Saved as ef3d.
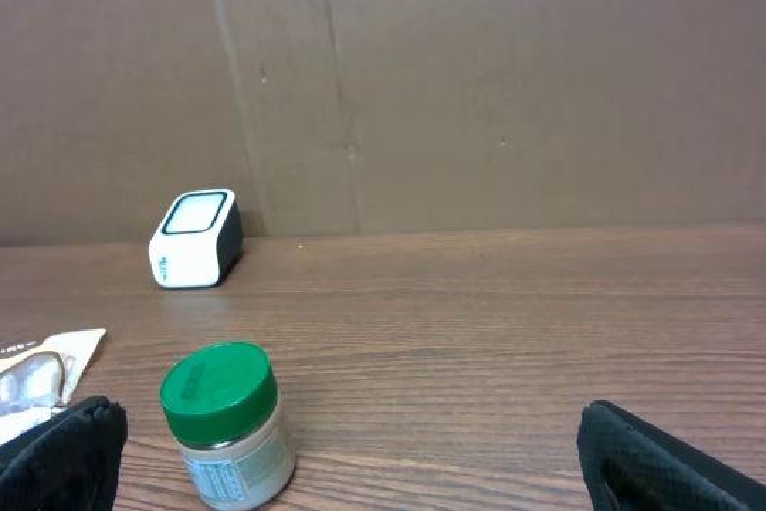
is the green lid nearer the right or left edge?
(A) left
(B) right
A
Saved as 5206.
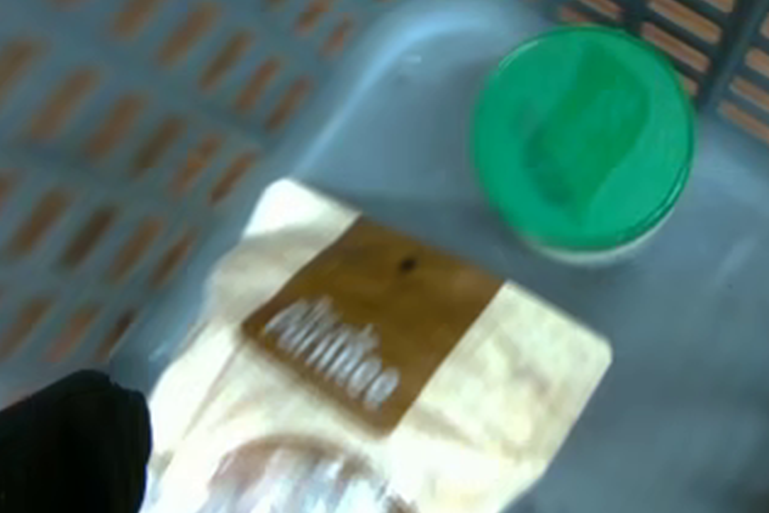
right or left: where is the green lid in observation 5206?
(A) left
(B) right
B
